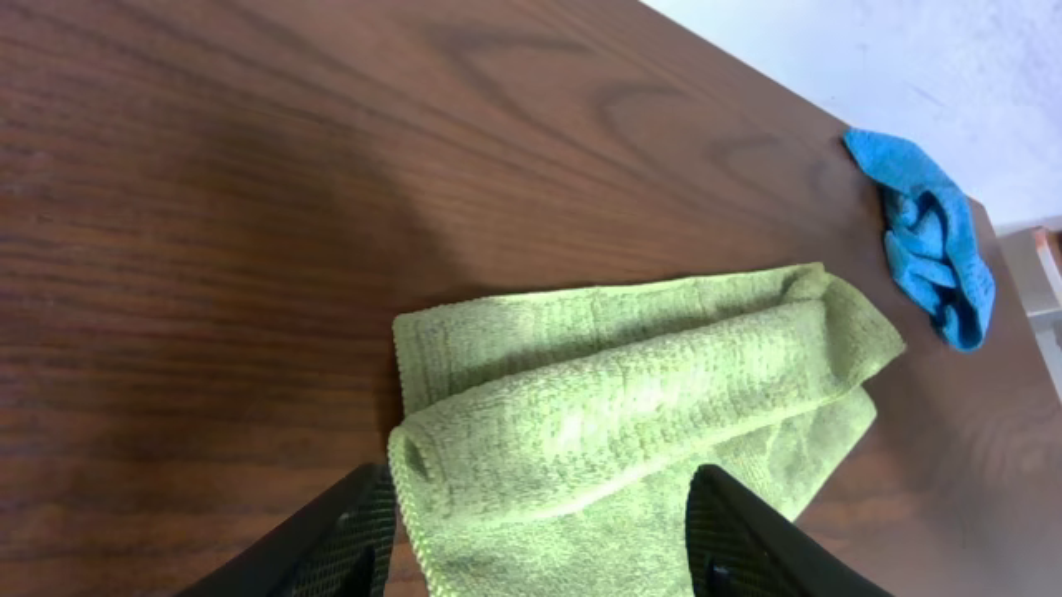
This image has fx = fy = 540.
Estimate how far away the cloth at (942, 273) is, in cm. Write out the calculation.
Physical size ≈ 21.4 cm
Endpoints: (894, 135), (969, 350)
Size in the image = √((969 - 894)² + (350 - 135)²) = 228 px
Depth = focal length · physical size / size in the image = 540 · 21.4 / 228 = 50.7 cm
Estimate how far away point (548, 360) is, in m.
0.221
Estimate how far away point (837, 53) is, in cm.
46.5
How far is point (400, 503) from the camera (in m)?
0.161
